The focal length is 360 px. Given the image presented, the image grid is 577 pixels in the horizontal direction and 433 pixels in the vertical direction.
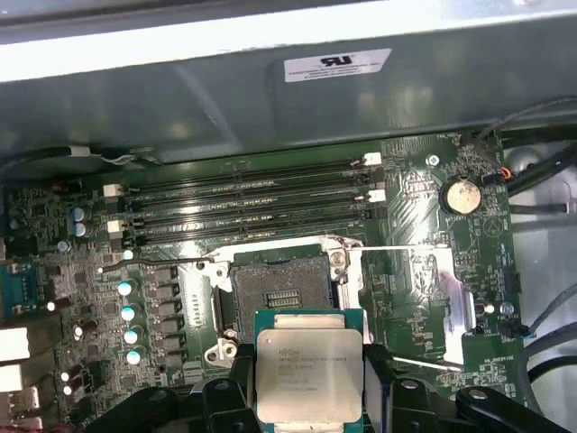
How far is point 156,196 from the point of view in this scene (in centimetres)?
21.6

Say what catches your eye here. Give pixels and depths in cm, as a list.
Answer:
- cpu (310, 370): 14.3 cm
- motherboard (425, 202): 21.7 cm

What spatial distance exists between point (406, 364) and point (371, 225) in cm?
8.8

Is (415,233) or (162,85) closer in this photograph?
(162,85)

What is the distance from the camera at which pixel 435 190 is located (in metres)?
0.217

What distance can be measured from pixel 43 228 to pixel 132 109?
146 millimetres

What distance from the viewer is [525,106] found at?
182 millimetres

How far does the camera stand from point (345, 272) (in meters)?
0.211

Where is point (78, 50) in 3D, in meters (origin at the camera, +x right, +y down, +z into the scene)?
(-0.040, -0.033, 0.068)

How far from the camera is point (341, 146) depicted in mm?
214

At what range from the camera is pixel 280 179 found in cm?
21.5

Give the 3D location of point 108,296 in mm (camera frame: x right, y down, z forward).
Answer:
(-110, 46, 218)

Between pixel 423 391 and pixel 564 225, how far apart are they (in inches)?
7.67

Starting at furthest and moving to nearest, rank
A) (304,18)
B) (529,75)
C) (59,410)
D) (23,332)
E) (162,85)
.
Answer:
1. (59,410)
2. (23,332)
3. (529,75)
4. (162,85)
5. (304,18)

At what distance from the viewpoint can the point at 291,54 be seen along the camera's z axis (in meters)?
0.094

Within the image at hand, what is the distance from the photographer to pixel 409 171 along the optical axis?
21.6 cm

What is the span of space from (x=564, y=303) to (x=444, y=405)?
0.181m

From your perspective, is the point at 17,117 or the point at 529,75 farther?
the point at 529,75
